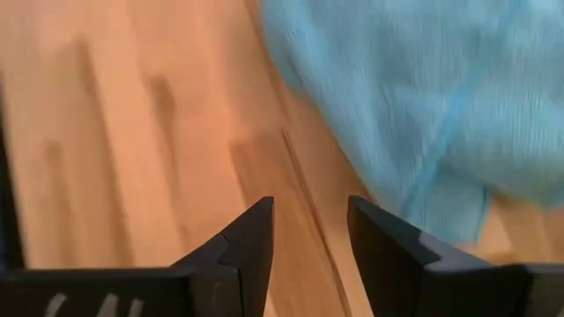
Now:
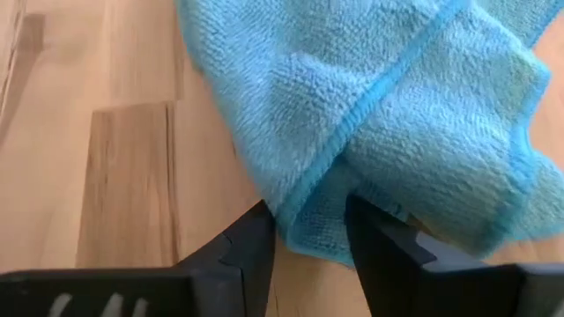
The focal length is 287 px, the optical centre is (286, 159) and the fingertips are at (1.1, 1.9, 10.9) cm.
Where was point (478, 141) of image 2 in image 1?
[541, 130]
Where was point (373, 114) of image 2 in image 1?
[456, 122]
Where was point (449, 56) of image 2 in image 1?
[513, 58]
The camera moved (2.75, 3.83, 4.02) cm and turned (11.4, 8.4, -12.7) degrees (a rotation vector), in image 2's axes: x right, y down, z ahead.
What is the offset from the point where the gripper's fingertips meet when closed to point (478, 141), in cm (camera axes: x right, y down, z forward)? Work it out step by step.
In image 1: (541, 130)
Lens distortion: small
Corrected for the turn = (541, 130) rotated by (-11.4, -8.4, 12.7) degrees = (472, 234)
Disparity in y = 234 − 141 = 93 px
Pixels from centre = 234 − 159 = 75 px
Depth = (focal length × move down − pixels from centre × move ahead) ÷ disparity = (287 × 3.83 − 75 × 4.02) ÷ 93 = (1099.21 − 301.5) ÷ 93 = 797.71 ÷ 93 = 8.6 cm
Right of the camera = (x − centre x) × depth ÷ focal length = (478 − 286) × 8.6 ÷ 287 = 5.8 cm
Down from the camera = (y − centre y) × depth ÷ focal length = (141 − 159) × 8.6 ÷ 287 = -0.5 cm
Offset = (right, down, depth) − fingertips = (5.8, -0.5, 8.6) − (1.1, 1.9, 10.9) = (4.7, -2.4, -2.3) cm
Between the fingers? no
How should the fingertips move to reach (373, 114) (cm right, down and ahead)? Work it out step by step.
In image 1: (456, 122)
Lens distortion: small
Corrected for the turn = (456, 122) rotated by (-11.4, -8.4, 12.7) degrees = (402, 211)
Disparity in y = 211 − 114 = 97 px
Pixels from centre = 211 − 159 = 52 px
Depth = (focal length × move down − pixels from centre × move ahead) ÷ disparity = (287 × 3.83 − 52 × 4.02) ÷ 97 = (1099.21 − 209.04) ÷ 97 = 890.17 ÷ 97 = 9.2 cm
Right of the camera = (x − centre x) × depth ÷ focal length = (373 − 286) × 9.2 ÷ 287 = 2.8 cm
Down from the camera = (y − centre y) × depth ÷ focal length = (114 − 159) × 9.2 ÷ 287 = -1.4 cm
Offset = (right, down, depth) − fingertips = (2.8, -1.4, 9.2) − (1.1, 1.9, 10.9) = (1.7, -3.3, -1.7) cm
Between the fingers? no
